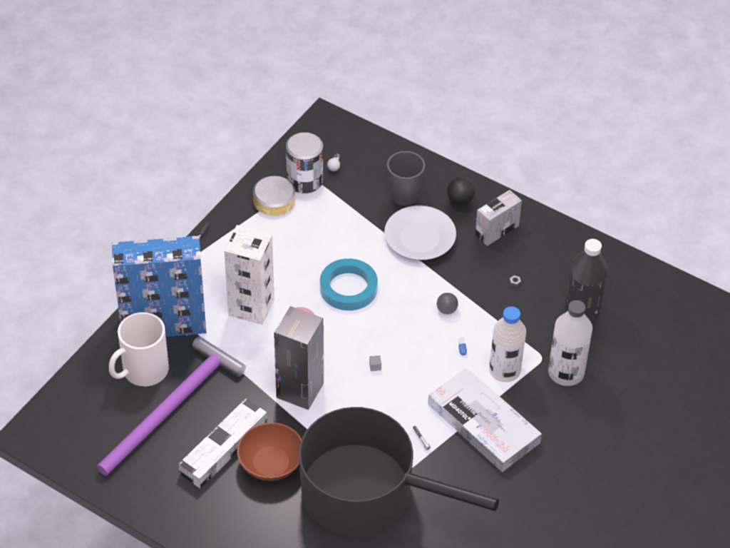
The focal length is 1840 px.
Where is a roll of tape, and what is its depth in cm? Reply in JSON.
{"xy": [348, 300], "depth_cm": 354.7}
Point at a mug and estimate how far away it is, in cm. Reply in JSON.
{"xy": [141, 349], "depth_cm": 335.3}
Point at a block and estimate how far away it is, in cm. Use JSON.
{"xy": [375, 363], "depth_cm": 345.4}
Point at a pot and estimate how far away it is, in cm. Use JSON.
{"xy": [364, 472], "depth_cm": 331.6}
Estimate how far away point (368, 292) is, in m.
3.560
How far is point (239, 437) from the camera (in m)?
3.325
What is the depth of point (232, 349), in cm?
349.7
